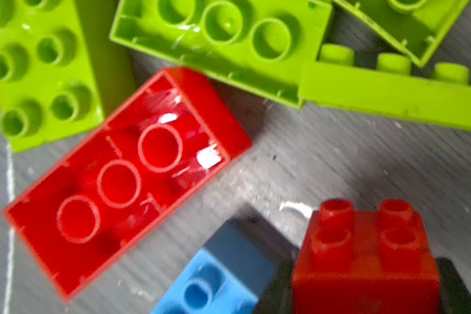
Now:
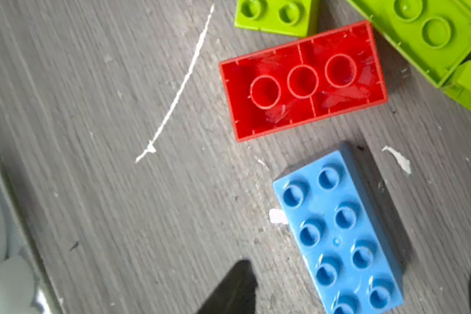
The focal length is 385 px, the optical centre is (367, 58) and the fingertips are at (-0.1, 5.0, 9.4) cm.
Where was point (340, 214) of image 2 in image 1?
out of view
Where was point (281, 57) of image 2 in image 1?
[79, 166]
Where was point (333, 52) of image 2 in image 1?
[141, 129]
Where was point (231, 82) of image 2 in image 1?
[28, 227]
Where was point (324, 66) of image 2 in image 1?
[137, 151]
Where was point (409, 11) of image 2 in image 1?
[233, 27]
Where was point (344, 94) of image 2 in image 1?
[180, 173]
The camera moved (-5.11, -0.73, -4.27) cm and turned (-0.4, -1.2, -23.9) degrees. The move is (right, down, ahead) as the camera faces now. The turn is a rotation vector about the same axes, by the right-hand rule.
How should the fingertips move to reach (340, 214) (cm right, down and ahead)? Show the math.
Same point in image 1: out of view, so can't triangulate
Depth by eye ~ 15.6 cm
Right of the camera ~ -1.1 cm
Down from the camera ~ 5.9 cm
From the fingertips = (right, down, depth) - fingertips = (-1.1, 5.9, 15.6) - (-0.1, 5.0, 9.4) = (-1.0, 0.9, 6.2) cm
Would closing now pinch that exact spot? no
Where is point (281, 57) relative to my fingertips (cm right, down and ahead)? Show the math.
Same point in image 1: (79, 166)
Lens distortion: small
Without the rotation = (79, 166) rotated by (0.4, 1.2, 23.9) degrees = (73, 39)
Parallax in x = 73 - 281 = -208 px
Pixels from centre = 73 - 367 = -294 px
Depth = (focal length * move right - pixels from centre * move ahead) / parallax = (385 * (-5.11) - (-294) * (-4.27)) / (-208) = (-1967.35 - 1255.38) / (-208) = -3222.73 / (-208) = 15.5 cm
Right of the camera = (x - centre x) * depth / focal length = (281 - 367) * 15.5 / 385 = -3.5 cm
Down from the camera = (y - centre y) * depth / focal length = (57 - 58) * 15.5 / 385 = 0.0 cm
From the fingertips = (right, down, depth) - fingertips = (-3.5, 0.0, 15.5) - (-0.1, 5.0, 9.4) = (-3.4, -5.0, 6.1) cm
Would closing now pinch that exact spot? no
